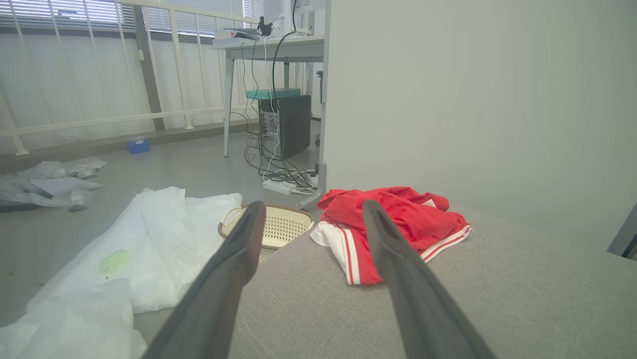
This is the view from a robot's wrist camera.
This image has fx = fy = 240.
Question: Does the desk @ (302, 51) sit beyond the 2m mark from the camera? (Y/N)
Answer: N.

Question: Please tell me the depth of the computer tower @ (288, 126) as seen from the camera. (Unit: m)
Answer: Approximately 1.81m.

Question: Looking at this photo, what's the depth of the surface at (305, 185) in m?
Answer: Approximately 1.53m.

Question: Could you check which is nearer to the camera, the surface at (185, 84) or the surface at (95, 212)?
Answer: The surface at (95, 212).

Question: depth of the surface at (500, 18)
(Unit: m)
Answer: Approximately 0.59m.

Question: Which is the more faraway one, the surface at (432, 89) or the surface at (486, 309)?
Answer: The surface at (432, 89).

